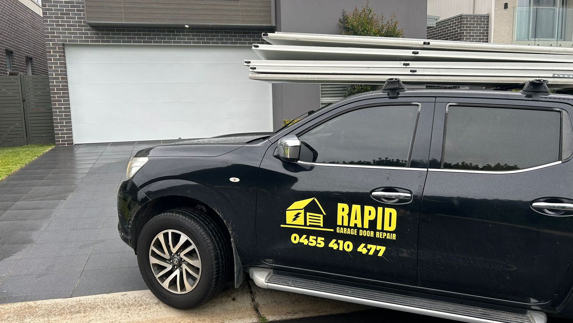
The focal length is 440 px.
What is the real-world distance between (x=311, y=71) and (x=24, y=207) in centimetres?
535

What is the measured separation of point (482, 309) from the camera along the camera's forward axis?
291cm

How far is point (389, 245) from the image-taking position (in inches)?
119

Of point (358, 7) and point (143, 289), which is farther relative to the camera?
point (358, 7)

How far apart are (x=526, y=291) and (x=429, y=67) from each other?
1824 mm

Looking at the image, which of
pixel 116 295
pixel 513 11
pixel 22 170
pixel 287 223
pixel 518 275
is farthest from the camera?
pixel 513 11

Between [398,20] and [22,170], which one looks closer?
[22,170]

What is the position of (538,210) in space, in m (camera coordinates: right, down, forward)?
(1.55, 0.30, 2.73)

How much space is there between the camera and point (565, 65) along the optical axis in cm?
364

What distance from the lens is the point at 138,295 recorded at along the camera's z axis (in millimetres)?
3988

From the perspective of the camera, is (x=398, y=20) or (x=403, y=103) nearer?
(x=403, y=103)

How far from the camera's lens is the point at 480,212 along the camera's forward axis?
9.31ft

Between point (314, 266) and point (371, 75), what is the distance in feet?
5.35

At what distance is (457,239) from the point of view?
2895 millimetres

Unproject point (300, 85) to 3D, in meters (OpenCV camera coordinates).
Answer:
(0.37, -2.00, 11.76)

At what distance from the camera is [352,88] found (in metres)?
11.1

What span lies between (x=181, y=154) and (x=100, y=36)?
33.5ft

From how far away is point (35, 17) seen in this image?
18.9 m

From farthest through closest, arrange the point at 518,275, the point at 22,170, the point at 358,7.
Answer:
the point at 358,7, the point at 22,170, the point at 518,275

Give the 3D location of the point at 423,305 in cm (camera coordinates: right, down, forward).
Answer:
(92, 97, 297)

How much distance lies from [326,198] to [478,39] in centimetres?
1394

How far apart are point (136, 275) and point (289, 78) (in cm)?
246

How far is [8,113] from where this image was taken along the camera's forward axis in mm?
12844
